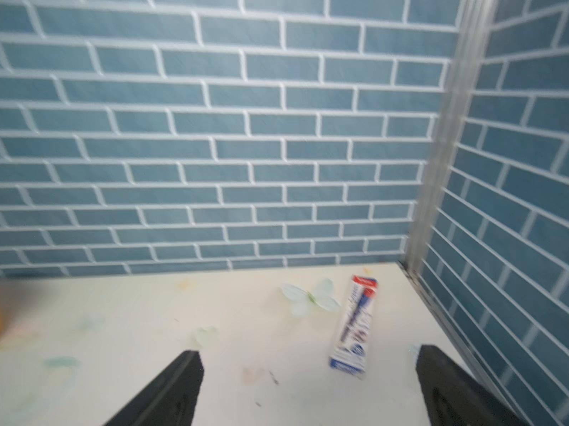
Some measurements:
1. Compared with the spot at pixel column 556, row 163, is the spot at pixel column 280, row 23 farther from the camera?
yes
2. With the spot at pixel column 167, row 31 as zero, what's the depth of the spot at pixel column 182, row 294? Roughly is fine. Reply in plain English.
It's 3 inches deeper.
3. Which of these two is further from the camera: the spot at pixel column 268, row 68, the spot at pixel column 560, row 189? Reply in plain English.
Farther: the spot at pixel column 268, row 68
